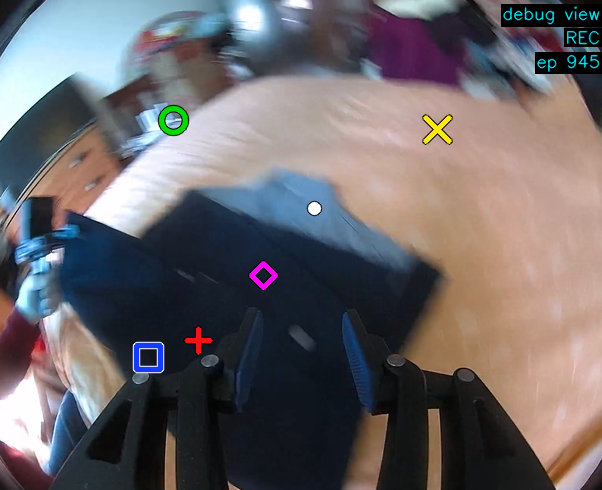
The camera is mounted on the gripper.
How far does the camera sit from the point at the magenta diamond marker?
0.346 m.
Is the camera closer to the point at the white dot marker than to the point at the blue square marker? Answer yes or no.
No.
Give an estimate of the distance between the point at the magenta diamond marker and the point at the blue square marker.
0.226 m.
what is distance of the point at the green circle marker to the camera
1.437 m.
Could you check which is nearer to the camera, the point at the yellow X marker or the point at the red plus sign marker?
The point at the red plus sign marker.
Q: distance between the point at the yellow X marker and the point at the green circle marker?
1.704 m.
